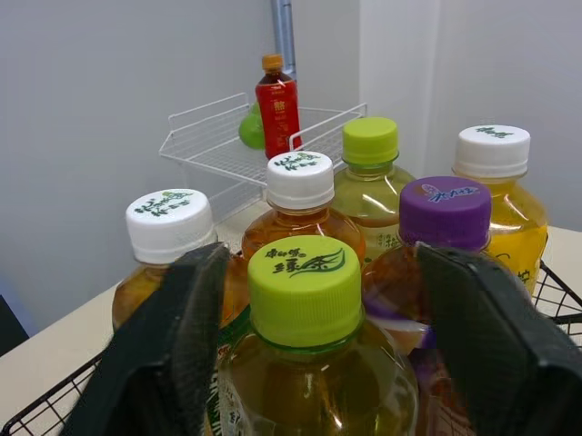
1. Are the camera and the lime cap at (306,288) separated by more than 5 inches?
Nope
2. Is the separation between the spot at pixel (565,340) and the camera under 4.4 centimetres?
Nope
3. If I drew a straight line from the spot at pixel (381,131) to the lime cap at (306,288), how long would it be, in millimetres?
119 millimetres
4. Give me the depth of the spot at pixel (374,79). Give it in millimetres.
918 millimetres
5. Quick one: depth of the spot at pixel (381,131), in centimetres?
17.9 centimetres
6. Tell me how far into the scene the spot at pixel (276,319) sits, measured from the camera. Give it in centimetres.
8.8 centimetres
